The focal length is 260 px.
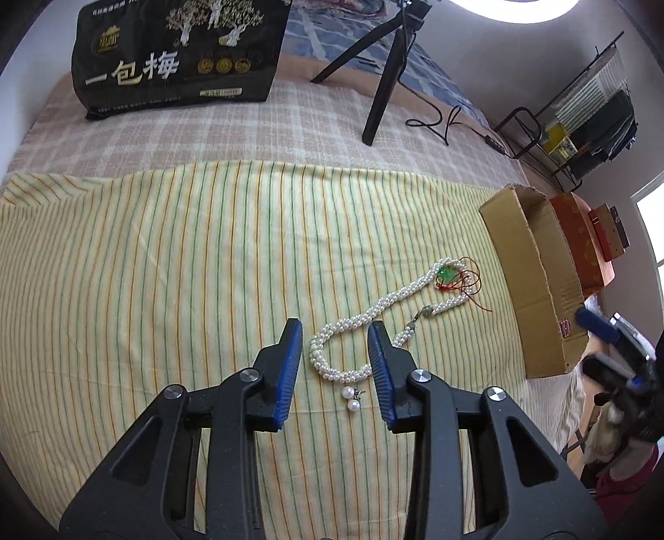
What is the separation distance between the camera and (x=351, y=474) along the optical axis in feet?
0.453

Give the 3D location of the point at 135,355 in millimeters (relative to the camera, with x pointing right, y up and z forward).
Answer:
(-125, -59, 118)

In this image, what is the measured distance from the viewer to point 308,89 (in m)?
0.286

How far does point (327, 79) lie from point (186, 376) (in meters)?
0.399

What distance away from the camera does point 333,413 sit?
15.4cm

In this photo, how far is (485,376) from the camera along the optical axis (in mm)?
211

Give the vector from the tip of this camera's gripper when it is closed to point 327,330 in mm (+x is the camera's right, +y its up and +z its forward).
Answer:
(-4, -12, 43)

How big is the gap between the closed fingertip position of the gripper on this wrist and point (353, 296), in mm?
65

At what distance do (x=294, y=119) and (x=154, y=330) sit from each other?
0.244 metres

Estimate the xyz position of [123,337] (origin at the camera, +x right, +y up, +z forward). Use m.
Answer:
(-0.135, -0.048, 0.118)

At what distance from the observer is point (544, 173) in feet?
5.975

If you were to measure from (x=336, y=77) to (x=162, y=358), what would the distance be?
0.416 metres

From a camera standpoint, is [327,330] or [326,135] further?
[326,135]

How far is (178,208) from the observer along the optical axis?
0.165 metres

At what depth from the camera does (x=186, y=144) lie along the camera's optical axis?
188 mm

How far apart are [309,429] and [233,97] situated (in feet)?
1.043

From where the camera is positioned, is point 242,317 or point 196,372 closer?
point 196,372

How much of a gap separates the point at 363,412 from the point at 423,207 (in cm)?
21.1

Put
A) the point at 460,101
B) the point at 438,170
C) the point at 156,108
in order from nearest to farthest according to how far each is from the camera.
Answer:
the point at 156,108 < the point at 438,170 < the point at 460,101

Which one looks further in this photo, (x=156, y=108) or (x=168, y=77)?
(x=156, y=108)

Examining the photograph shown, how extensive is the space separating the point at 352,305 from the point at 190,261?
0.121m

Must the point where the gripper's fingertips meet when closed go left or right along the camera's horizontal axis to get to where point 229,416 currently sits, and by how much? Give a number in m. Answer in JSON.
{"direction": "left", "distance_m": 0.028}

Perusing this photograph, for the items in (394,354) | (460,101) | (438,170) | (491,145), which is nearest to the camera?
(394,354)

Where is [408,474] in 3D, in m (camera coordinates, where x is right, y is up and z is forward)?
(0.063, -0.176, 0.150)

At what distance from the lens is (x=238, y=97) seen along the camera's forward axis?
22.7 centimetres

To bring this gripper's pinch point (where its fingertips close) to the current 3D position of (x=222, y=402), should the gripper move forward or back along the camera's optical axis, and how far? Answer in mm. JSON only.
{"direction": "back", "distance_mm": 68}

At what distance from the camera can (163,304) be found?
5.46 inches
